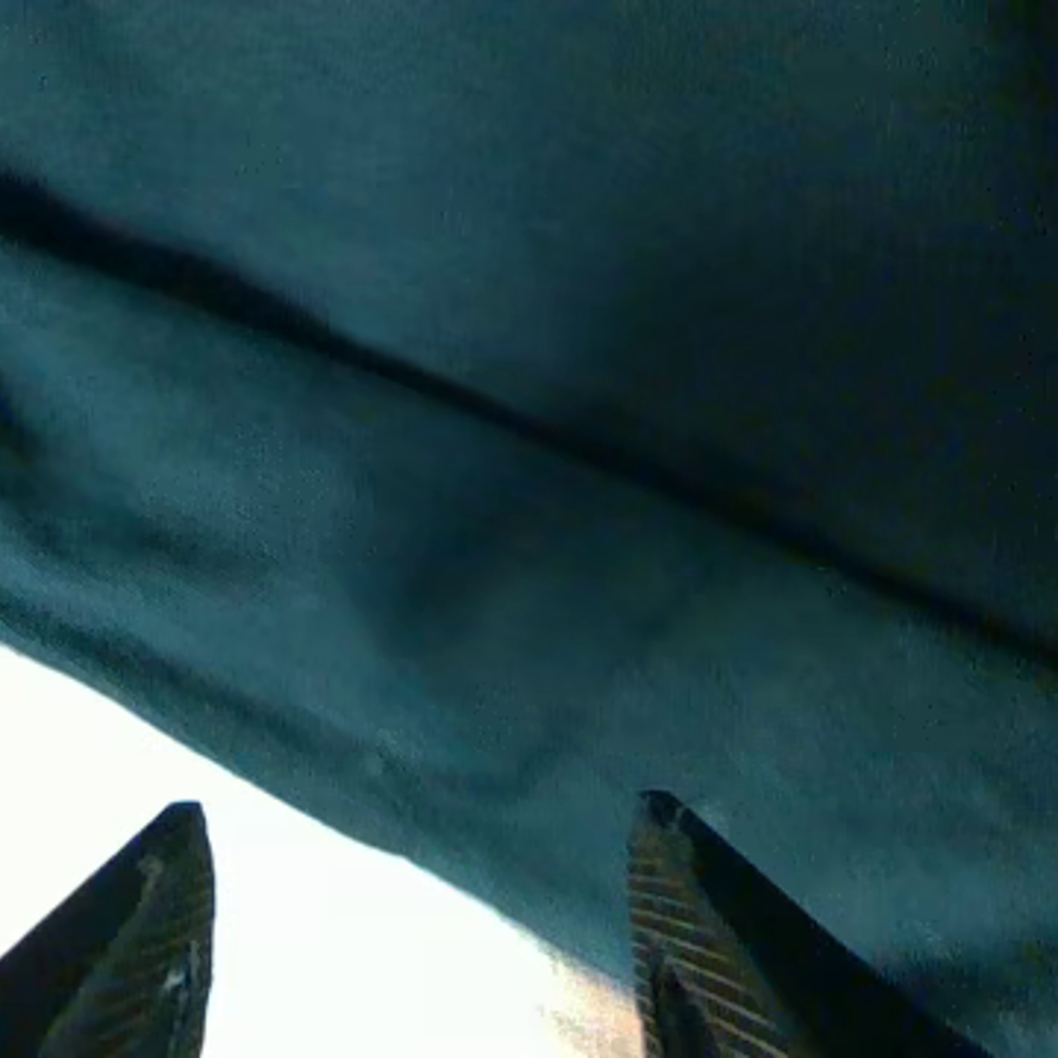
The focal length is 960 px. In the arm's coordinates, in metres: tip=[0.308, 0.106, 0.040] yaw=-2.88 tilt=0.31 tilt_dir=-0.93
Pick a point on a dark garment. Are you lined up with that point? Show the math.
Dark garment: pixel (583, 401)
Going straight down, the gripper lands at: (454, 706)
Offset right in the picture: about 0.018 m
Offset up in the picture: about 0.046 m
Picture right, in the arm's axes = (cos(yaw), sin(yaw)) = (cos(-2.88), sin(-2.88)) = (-0.966, -0.259)
Picture up, in the arm's axes = (-sin(yaw), cos(yaw)) = (0.259, -0.966)
Move = offset right * picture right + offset up * picture up = 0.018 * (-0.966, -0.259) + 0.046 * (0.259, -0.966) = (-0.005, -0.049) m
Goal = tip + move = (0.308, 0.106) + (-0.005, -0.049) = (0.303, 0.057) m
Length of the move = sqrt((-0.005)^2 + (-0.049)^2) = 0.049 m
Lined up (within 0.02 m)? 0.049 >= 0.02, so no
